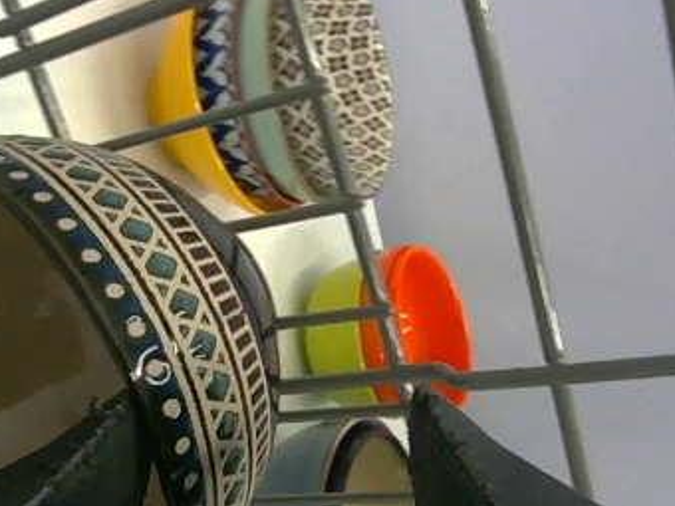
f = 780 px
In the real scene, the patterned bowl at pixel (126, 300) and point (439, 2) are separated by 582 mm, point to point.
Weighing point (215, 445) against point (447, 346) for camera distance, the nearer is point (215, 445).
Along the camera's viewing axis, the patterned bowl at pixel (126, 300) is 140 mm out.
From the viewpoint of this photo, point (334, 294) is 499 mm away.
